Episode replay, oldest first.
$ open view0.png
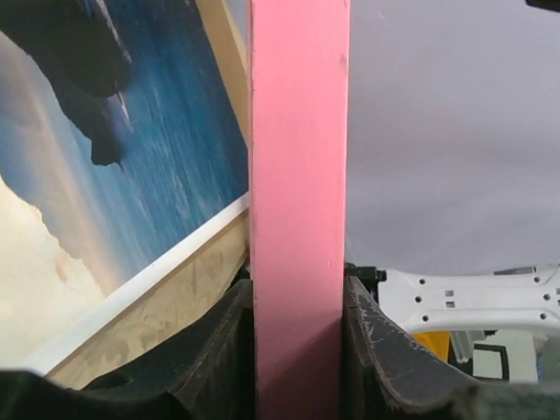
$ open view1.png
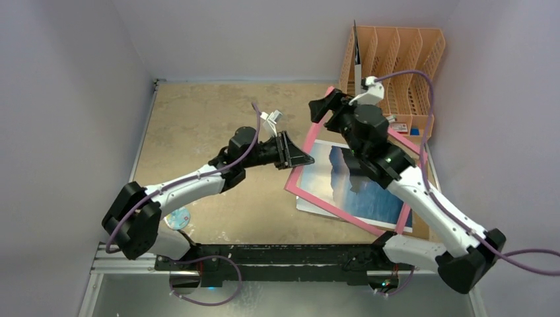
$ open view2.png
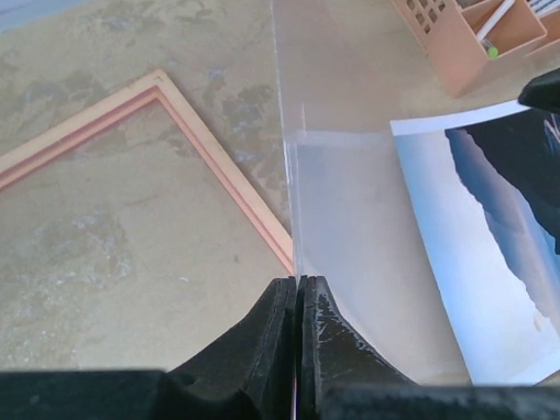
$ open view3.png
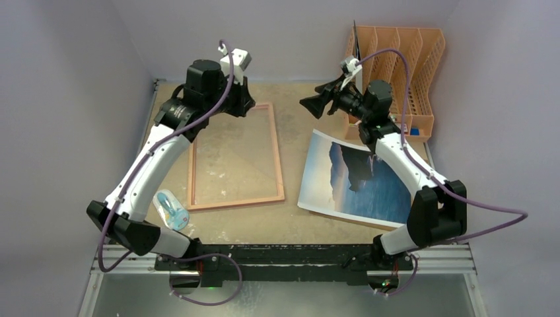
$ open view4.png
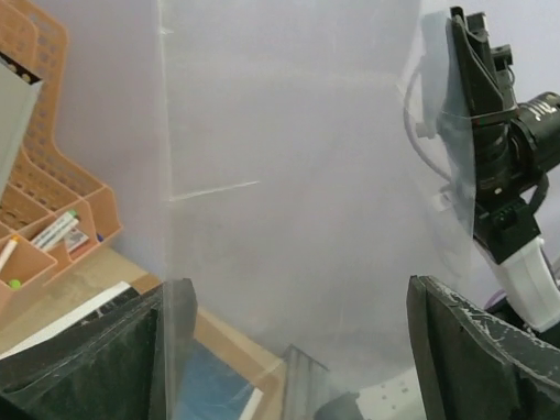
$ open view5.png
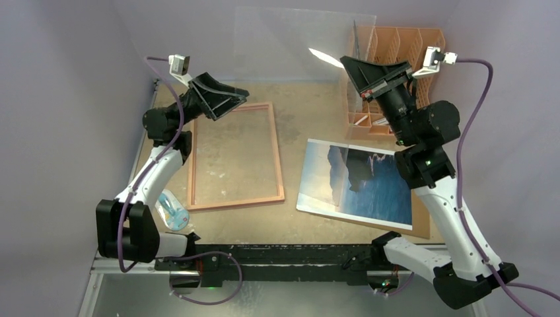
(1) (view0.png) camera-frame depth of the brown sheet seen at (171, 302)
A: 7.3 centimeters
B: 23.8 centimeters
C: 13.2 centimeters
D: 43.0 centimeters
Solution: D: 43.0 centimeters
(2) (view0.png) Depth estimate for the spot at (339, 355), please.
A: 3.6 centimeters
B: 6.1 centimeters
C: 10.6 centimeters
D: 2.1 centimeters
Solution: C: 10.6 centimeters
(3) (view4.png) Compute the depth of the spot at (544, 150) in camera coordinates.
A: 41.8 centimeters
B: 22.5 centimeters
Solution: A: 41.8 centimeters
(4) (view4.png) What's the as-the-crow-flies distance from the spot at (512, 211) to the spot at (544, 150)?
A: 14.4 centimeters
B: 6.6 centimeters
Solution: B: 6.6 centimeters
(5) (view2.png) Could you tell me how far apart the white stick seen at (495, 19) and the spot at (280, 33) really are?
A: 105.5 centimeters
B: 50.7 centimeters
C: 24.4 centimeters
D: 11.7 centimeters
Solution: C: 24.4 centimeters
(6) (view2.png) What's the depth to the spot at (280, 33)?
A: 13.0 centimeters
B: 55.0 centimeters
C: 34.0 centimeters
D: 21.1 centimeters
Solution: B: 55.0 centimeters
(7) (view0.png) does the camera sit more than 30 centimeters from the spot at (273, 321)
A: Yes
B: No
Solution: B: No
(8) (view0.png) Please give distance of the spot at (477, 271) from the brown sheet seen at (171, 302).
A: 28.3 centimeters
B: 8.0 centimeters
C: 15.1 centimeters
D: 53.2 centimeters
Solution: D: 53.2 centimeters
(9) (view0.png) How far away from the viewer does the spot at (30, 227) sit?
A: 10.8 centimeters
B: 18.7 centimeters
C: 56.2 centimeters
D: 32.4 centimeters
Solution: D: 32.4 centimeters
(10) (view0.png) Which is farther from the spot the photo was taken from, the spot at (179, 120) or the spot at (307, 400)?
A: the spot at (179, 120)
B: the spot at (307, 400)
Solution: A: the spot at (179, 120)
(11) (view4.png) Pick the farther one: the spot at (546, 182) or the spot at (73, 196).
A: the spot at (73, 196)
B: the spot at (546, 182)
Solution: A: the spot at (73, 196)
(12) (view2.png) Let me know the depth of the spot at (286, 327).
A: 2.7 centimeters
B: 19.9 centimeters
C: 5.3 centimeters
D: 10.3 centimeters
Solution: D: 10.3 centimeters
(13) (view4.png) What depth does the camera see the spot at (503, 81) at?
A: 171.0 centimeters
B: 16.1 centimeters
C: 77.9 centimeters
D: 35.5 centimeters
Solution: D: 35.5 centimeters
